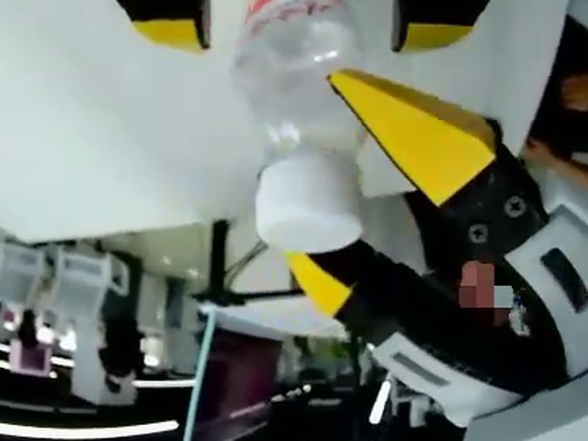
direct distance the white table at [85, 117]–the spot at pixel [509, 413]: 40.2 cm
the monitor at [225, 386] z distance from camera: 44.1 cm
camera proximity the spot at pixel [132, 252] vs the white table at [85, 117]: the white table at [85, 117]
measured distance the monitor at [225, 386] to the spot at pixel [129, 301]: 253.8 cm
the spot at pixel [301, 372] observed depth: 453.1 cm
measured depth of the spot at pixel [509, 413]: 7.8 cm
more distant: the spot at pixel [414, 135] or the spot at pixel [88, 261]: the spot at pixel [88, 261]
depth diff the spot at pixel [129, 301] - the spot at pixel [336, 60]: 241.3 cm
